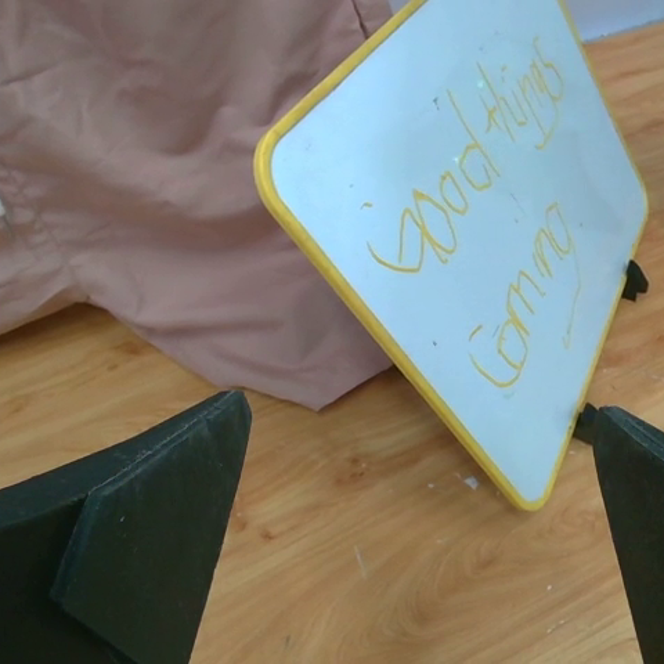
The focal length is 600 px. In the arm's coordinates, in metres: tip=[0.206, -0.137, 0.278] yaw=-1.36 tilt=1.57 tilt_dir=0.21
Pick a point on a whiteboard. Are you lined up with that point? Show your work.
Whiteboard: pixel (448, 186)
Spot straight below the gripper: (429, 656)
Offset right in the picture ≈ 0.012 m
Offset up in the picture ≈ 0.207 m
Picture right, in the arm's axes = (cos(yaw), sin(yaw)) = (cos(-1.36), sin(-1.36)) = (0.209, -0.978)
Picture up, in the arm's axes = (-sin(yaw), cos(yaw)) = (0.978, 0.209)
Move = offset right · picture right + offset up · picture up = 0.012 · (0.209, -0.978) + 0.207 · (0.978, 0.209) = (0.205, 0.032) m
Goal = tip + move = (0.206, -0.137) + (0.205, 0.032) = (0.411, -0.105) m
Length of the move = √(0.205² + 0.032²) = 0.207 m
Lined up (within 0.02 m)? 0.207 ≥ 0.02, so no
